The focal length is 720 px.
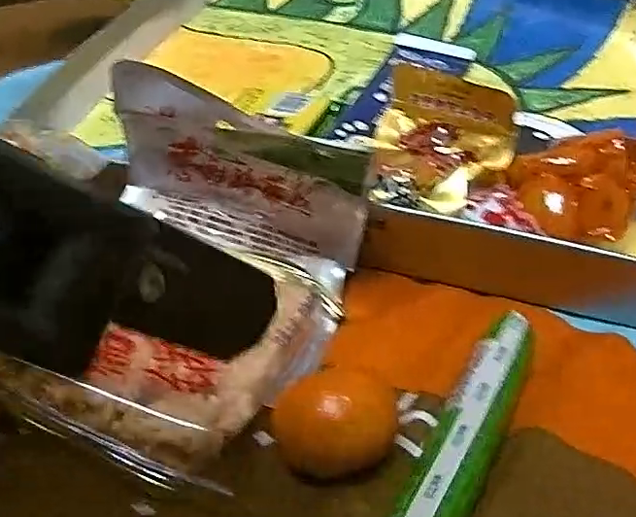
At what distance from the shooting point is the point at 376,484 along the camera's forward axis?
179mm

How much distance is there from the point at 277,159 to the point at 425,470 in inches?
4.94

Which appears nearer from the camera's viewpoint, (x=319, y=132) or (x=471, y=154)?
(x=471, y=154)

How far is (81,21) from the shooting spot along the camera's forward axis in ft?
1.287

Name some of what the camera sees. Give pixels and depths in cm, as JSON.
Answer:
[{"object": "crinkled gold foil packet", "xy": [440, 132], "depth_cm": 30.8}, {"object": "small round orange fruit", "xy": [335, 421], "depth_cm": 17.9}, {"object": "slender green-and-white tube sausage", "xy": [445, 482], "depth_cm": 16.6}]

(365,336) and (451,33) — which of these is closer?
(365,336)

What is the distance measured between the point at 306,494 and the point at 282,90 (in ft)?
0.828

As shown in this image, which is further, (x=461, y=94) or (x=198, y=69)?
(x=198, y=69)

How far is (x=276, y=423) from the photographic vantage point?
0.608 feet

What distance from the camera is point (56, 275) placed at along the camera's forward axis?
100 millimetres

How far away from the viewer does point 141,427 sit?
0.571ft

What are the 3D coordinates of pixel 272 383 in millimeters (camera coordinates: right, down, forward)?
(-13, 35, 204)

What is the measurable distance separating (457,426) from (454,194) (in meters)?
0.122

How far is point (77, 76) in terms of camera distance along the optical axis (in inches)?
14.57

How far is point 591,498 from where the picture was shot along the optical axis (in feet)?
0.542

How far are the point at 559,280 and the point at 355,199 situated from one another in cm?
7.7

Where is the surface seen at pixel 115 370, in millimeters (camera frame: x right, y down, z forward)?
(-54, 28, 186)

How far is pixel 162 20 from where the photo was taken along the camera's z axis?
43.1cm
